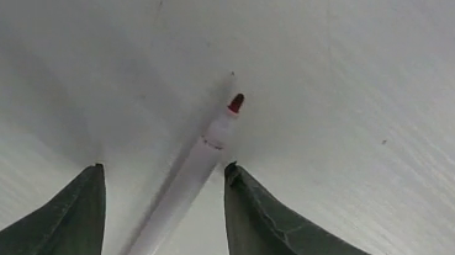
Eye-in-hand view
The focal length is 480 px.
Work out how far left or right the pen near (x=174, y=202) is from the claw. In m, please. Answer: right 0.003 m
